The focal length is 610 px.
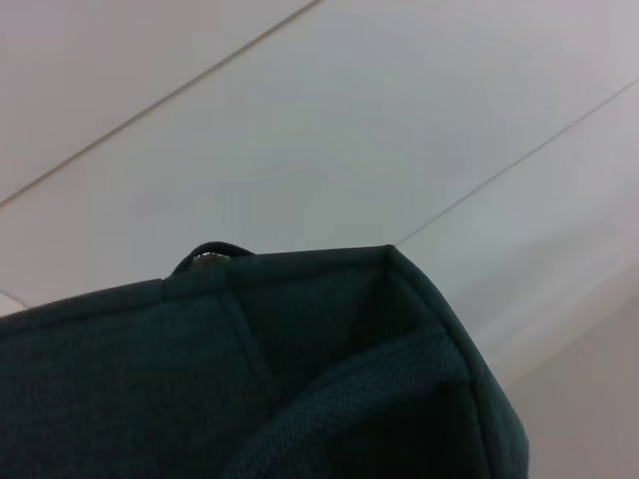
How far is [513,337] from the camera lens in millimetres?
1320

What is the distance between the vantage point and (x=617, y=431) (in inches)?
63.85

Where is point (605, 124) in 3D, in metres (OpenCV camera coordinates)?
(0.376, -0.152, 0.791)

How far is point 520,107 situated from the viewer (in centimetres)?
65.7

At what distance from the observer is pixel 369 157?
584 mm

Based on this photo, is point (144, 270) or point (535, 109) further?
point (535, 109)

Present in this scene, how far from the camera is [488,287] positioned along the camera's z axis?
1013mm

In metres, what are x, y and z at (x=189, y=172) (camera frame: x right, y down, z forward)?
(-0.098, -0.055, 0.480)

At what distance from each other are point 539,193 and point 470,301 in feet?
0.810

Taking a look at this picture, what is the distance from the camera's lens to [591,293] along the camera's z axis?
1.377 meters

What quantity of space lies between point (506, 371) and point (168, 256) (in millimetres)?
1200

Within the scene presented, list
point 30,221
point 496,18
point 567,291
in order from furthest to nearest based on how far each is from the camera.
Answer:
point 567,291, point 496,18, point 30,221

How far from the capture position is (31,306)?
1.653 feet

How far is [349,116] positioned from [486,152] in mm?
230

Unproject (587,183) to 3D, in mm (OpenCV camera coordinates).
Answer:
(403, -87, 903)

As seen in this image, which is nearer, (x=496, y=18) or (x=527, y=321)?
(x=496, y=18)

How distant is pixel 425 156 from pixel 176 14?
0.329 meters

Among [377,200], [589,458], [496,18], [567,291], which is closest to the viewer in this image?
[496,18]

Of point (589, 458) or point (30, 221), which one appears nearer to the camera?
point (30, 221)

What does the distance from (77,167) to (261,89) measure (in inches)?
5.61

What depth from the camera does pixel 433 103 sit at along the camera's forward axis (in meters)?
0.575

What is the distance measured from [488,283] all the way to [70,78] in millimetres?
782

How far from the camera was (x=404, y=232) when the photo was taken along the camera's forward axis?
2.396 ft
